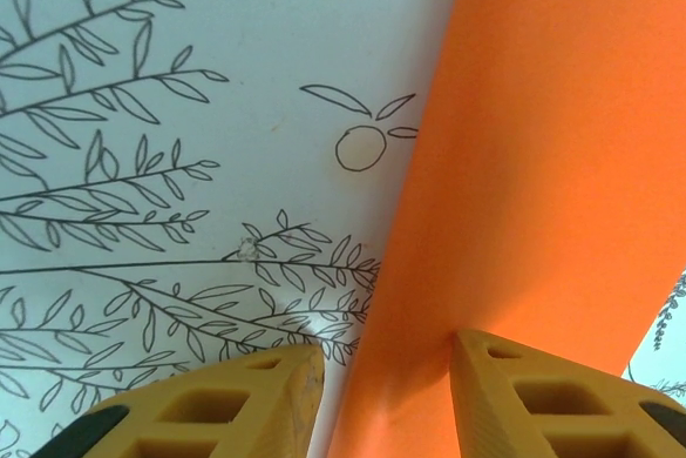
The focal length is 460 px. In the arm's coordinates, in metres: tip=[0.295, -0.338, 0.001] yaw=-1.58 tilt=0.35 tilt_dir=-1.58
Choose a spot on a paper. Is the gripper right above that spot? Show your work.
Paper: pixel (217, 67)
Spot straight below the gripper: (379, 354)
Offset right in the picture ≈ -0.023 m
Offset up in the picture ≈ 0.059 m
Picture right, in the arm's axes = (cos(yaw), sin(yaw)) = (cos(-1.58), sin(-1.58)) = (-0.009, -1.000)
Picture up, in the arm's axes = (-sin(yaw), cos(yaw)) = (1.000, -0.009)
Move = offset right · picture right + offset up · picture up = -0.023 · (-0.009, -1.000) + 0.059 · (1.000, -0.009) = (0.059, 0.022) m
Target = tip + move = (0.295, -0.338) + (0.059, 0.022) = (0.354, -0.316) m
Length of the move = √(0.059² + 0.022²) = 0.063 m
Lined up (within 0.02 m)? 0.063 ≥ 0.02, so no
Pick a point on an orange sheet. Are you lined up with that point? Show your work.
Orange sheet: pixel (582, 143)
Spot straight below the gripper: (379, 354)
Offset right in the picture ≈ 0.039 m
Offset up in the picture ≈ 0.040 m
Picture right, in the arm's axes = (cos(yaw), sin(yaw)) = (cos(-1.58), sin(-1.58)) = (-0.009, -1.000)
Picture up, in the arm's axes = (-sin(yaw), cos(yaw)) = (1.000, -0.009)
Move = offset right · picture right + offset up · picture up = 0.039 · (-0.009, -1.000) + 0.040 · (1.000, -0.009) = (0.040, -0.039) m
Target = tip + move = (0.295, -0.338) + (0.040, -0.039) = (0.335, -0.377) m
Length of the move = √(0.040² + (-0.039)²) = 0.056 m
Lined up (within 0.02 m)? 0.056 ≥ 0.02, so no
